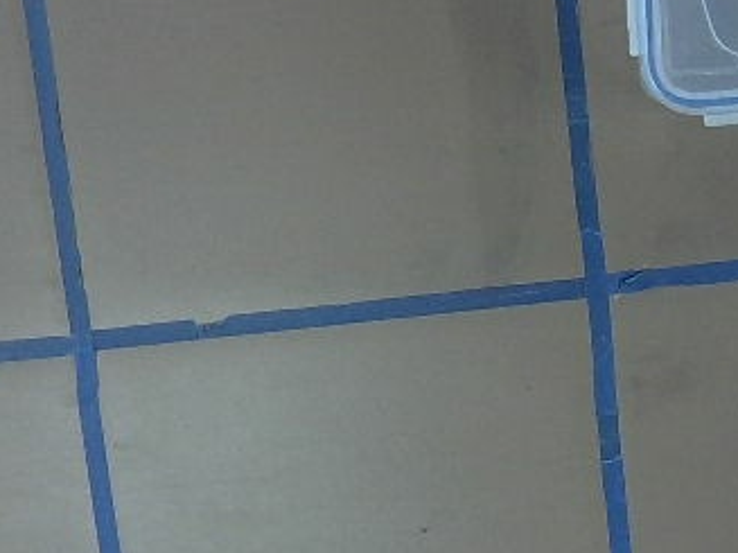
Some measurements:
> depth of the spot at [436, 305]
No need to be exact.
49 cm
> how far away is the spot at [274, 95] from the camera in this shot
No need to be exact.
49 cm
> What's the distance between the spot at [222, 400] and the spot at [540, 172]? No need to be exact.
18 cm
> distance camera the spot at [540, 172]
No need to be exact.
48 cm
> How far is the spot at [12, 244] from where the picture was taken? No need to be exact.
51 cm
